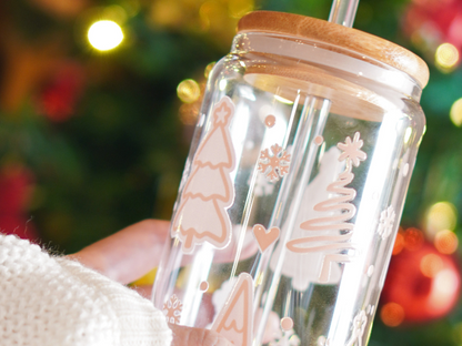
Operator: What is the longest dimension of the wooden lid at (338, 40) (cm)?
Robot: 6.1 centimeters
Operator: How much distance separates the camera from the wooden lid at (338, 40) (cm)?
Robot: 35.6 centimeters
